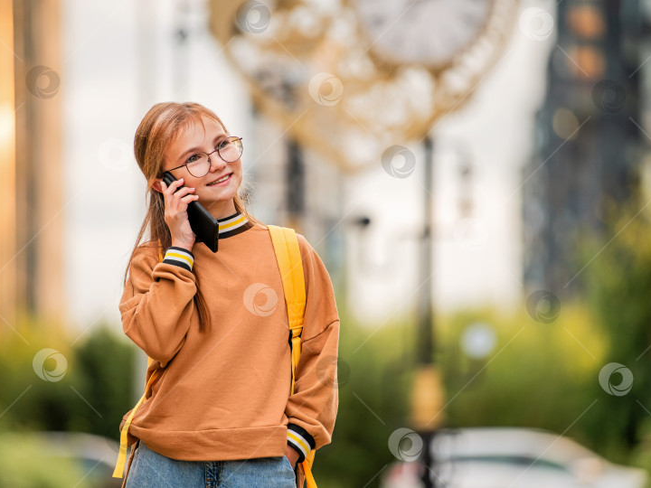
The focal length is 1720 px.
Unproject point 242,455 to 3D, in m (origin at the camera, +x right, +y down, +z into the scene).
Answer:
(-0.15, 0.39, 3.14)

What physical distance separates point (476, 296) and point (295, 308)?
15.1 metres

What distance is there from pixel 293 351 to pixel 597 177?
50422 millimetres

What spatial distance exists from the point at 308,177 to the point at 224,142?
20167 mm

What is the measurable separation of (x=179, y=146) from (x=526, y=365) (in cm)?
1353

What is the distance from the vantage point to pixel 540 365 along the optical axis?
653 inches

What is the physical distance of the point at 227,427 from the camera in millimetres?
3159

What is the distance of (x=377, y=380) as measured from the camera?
1576cm

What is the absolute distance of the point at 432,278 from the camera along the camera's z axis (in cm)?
1109

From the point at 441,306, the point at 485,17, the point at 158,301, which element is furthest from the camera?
the point at 441,306

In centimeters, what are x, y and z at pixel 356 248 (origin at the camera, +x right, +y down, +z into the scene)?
(22, 4, 1215)

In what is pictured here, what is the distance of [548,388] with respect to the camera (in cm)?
1650

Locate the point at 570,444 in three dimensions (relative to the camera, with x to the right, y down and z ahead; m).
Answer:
(2.06, 1.69, 14.47)

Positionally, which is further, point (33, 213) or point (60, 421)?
point (33, 213)

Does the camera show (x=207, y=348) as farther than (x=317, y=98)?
No

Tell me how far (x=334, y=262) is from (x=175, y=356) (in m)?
18.6

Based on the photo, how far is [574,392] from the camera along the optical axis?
640 inches

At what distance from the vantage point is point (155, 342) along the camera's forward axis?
3111mm

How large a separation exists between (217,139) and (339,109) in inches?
293

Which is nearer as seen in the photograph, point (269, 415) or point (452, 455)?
point (269, 415)

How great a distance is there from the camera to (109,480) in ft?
41.5

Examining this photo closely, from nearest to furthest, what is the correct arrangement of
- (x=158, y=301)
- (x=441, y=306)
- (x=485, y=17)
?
(x=158, y=301) < (x=485, y=17) < (x=441, y=306)

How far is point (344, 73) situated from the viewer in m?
10.8
